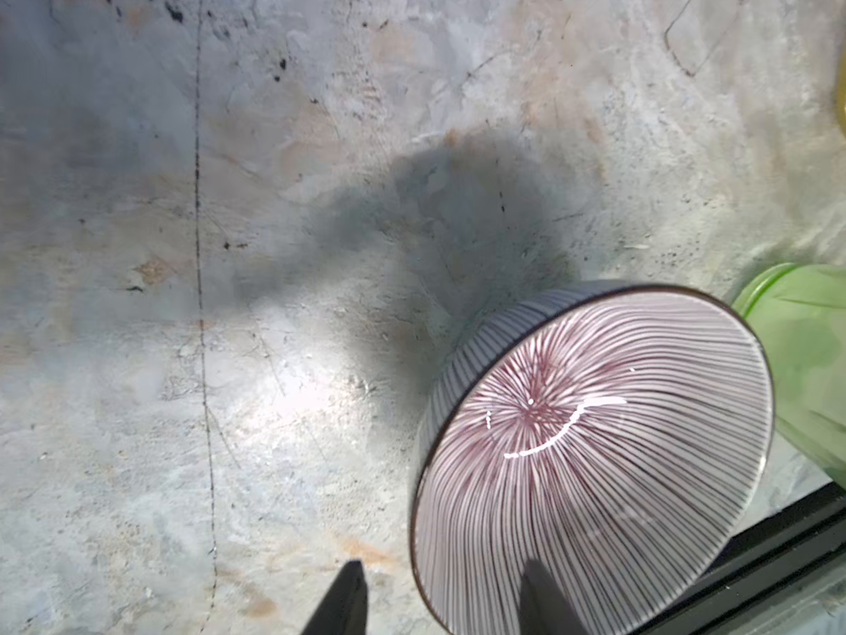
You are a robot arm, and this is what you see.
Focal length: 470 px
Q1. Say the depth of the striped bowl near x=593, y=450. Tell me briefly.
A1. Looks like 6.7 inches.

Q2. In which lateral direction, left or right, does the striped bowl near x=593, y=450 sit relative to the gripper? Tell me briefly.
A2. From what I can see, right.

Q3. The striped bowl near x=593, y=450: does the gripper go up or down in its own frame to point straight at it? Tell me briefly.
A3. Move down.

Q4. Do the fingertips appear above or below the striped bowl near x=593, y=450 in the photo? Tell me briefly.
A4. The fingertips appear below the striped bowl near x=593, y=450 in the photo.

